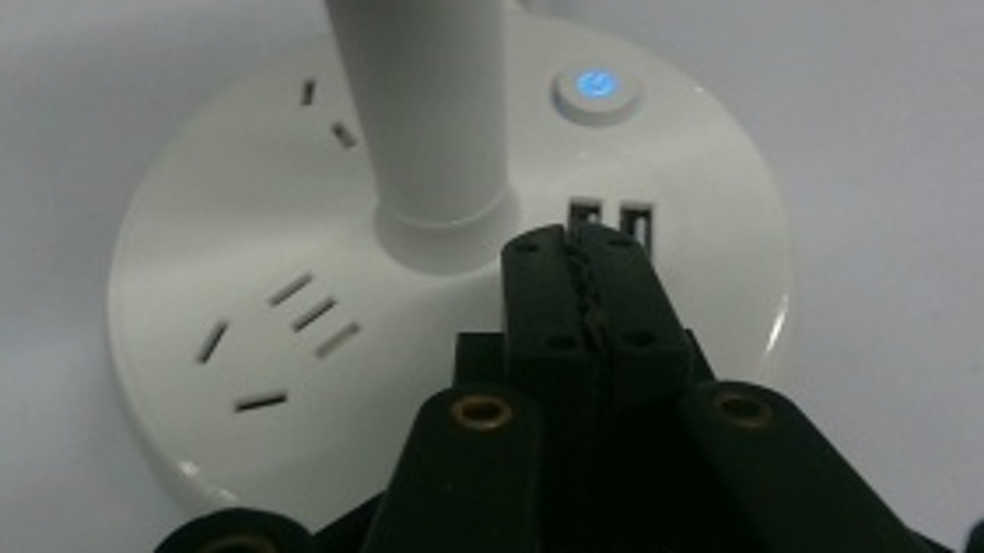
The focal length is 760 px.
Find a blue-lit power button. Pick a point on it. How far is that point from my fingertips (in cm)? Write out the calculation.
Where the fingertips would meet: pixel (558, 316), depth ≈ 11.4 cm
Blue-lit power button: pixel (600, 92), depth ≈ 14.3 cm
Ahead = object depth - fingertip depth = 14.3 - 11.4 = 2.9 cm
Right of the fingertips ≈ 1.0 cm
Down from the fingertips ≈ -4.0 cm
Total distance = √(ahead² + right² + down²) = √(2.9² + 1.0² + (-4.0)²) = 5.0 cm
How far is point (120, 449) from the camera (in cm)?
14.1
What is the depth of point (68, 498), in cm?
13.6
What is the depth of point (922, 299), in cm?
15.1
